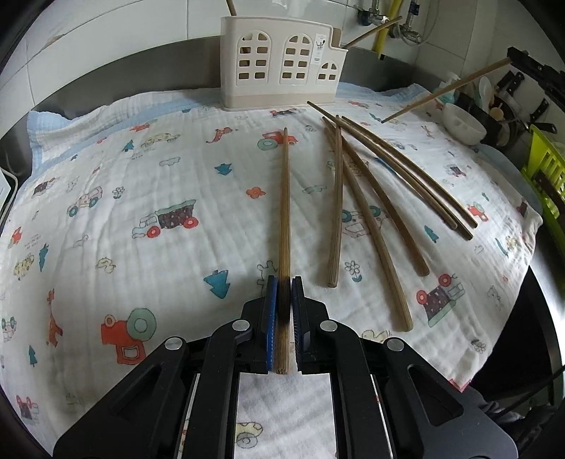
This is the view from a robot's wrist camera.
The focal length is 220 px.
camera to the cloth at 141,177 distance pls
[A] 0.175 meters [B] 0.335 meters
[A]

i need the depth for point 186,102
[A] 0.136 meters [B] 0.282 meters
[B]

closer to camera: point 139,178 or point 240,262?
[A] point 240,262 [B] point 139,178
[A]

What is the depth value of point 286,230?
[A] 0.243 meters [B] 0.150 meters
[B]

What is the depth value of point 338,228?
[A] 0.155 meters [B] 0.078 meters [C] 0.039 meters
[A]

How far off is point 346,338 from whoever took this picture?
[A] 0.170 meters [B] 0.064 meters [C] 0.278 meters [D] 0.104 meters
[B]

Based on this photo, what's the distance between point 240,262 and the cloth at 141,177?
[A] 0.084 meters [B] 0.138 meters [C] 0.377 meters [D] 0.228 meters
[B]

